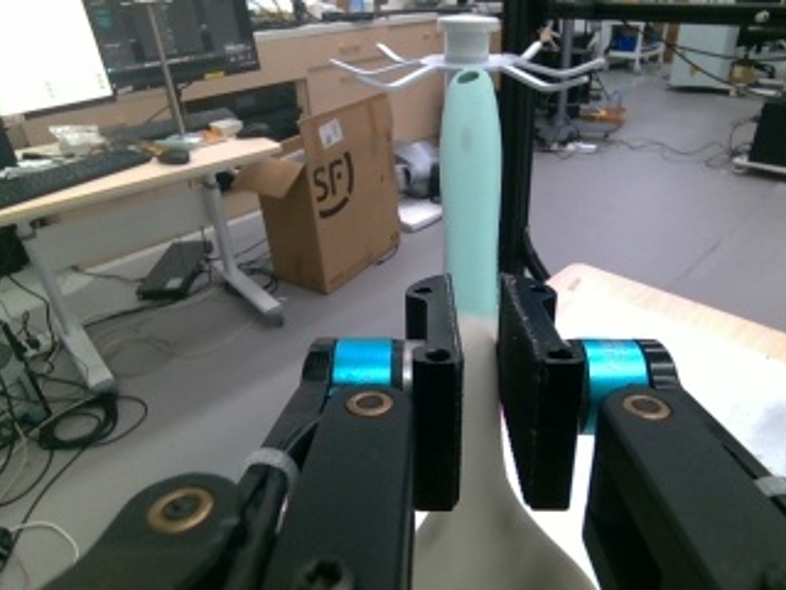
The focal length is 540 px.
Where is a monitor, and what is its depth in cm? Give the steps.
Pixel: (205, 35)
Opposite edges: (99, 45), (254, 45)
Size in the image = 254 - 99 = 155 px
Real size ≈ 45.8 cm
Depth = focal length * real size / size in the image = 540 * 45.8 / 155 = 159.6 cm
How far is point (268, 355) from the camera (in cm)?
178.4
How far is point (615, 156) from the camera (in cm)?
358.0
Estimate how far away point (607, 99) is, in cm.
483.2
